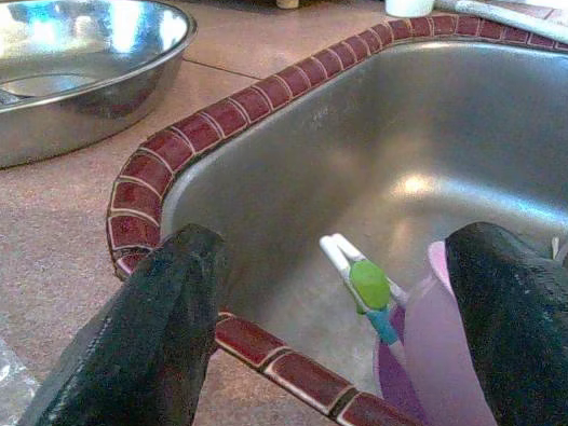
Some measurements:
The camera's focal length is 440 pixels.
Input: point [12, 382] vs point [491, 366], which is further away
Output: Point [12, 382] is further away.
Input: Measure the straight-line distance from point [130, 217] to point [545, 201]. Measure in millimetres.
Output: The distance is about 328 millimeters.
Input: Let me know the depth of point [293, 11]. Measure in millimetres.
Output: Around 366 millimeters.
